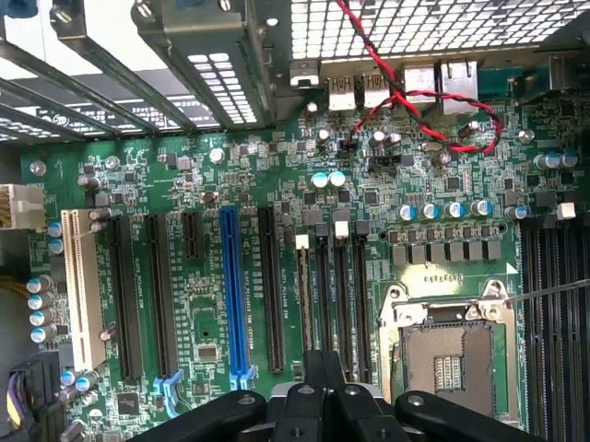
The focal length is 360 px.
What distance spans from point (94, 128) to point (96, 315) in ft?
0.330

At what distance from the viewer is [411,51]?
0.162 metres

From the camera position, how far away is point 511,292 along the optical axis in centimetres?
20.4

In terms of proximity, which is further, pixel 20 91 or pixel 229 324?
pixel 229 324

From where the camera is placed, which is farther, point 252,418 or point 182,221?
point 182,221

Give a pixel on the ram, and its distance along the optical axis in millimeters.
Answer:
(303, 294), 203 millimeters

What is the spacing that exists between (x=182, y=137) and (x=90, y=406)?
164 mm

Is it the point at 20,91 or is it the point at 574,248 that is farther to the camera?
the point at 574,248

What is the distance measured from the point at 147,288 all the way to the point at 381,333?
134mm

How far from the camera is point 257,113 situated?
173 millimetres

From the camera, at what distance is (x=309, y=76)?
17.4 centimetres

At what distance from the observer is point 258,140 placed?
0.202 m

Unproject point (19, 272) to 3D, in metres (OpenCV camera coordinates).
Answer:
(-0.152, 0.026, 0.198)

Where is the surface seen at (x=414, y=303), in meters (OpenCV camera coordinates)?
(0.067, 0.044, 0.201)

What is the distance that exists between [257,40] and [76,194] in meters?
0.148

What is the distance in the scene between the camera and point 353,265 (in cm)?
20.2

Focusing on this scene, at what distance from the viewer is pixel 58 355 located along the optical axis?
0.206 meters

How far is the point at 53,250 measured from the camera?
7.71 inches
